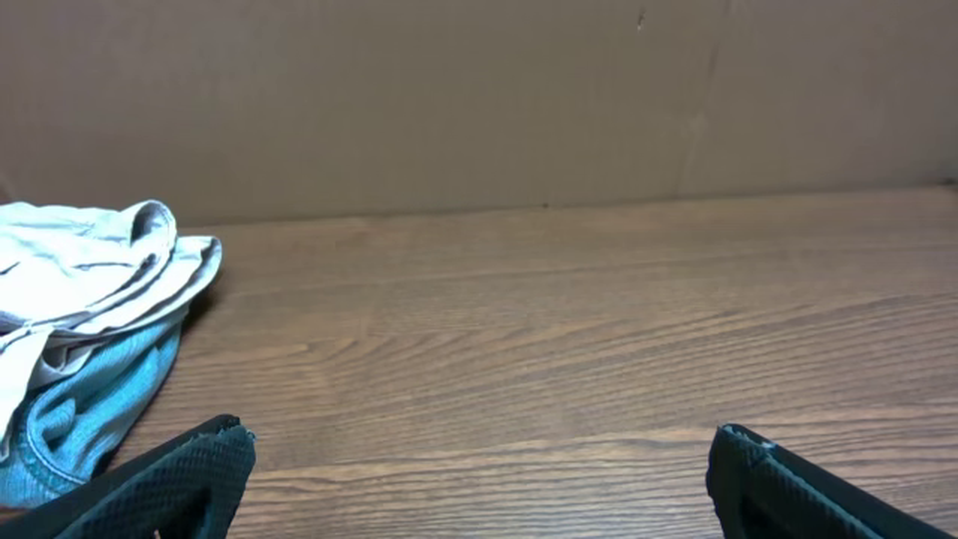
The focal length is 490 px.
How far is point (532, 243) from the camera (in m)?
0.547
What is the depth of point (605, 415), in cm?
32.6
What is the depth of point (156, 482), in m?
0.069
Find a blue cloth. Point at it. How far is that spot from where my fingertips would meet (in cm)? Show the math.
Where the fingertips would meet: pixel (475, 442), depth: about 9.5 cm
Blue cloth: pixel (78, 416), depth: about 28.0 cm
Ahead = object depth - fingertip depth = 28.0 - 9.5 = 18.5 cm
Right of the fingertips: about -23.3 cm
Down from the fingertips: about 5.1 cm
Straight-line distance = sqrt(ahead^2 + right^2 + down^2) = sqrt(18.5^2 + (-23.3)^2 + 5.1^2) = 30.2 cm
